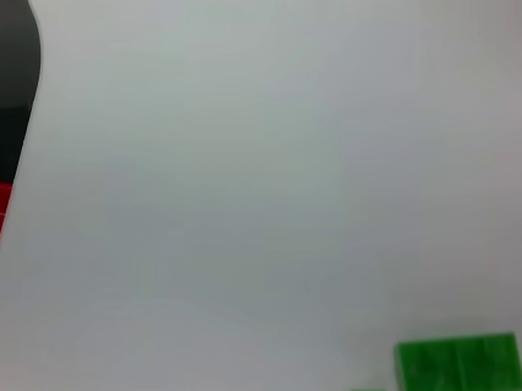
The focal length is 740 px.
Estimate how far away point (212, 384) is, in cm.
22.5
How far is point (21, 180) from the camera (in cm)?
24.9
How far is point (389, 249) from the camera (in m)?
0.233
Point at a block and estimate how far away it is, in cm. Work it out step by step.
Pixel: (480, 367)
Endpoints: (398, 373), (521, 363)
Apparent size = √((521 − 398)² + (373 − 363)²) = 123 px
Actual size ≈ 3.6 cm
Depth = focal length × actual size / apparent size = 740 × 3.6 / 123 = 21.7 cm
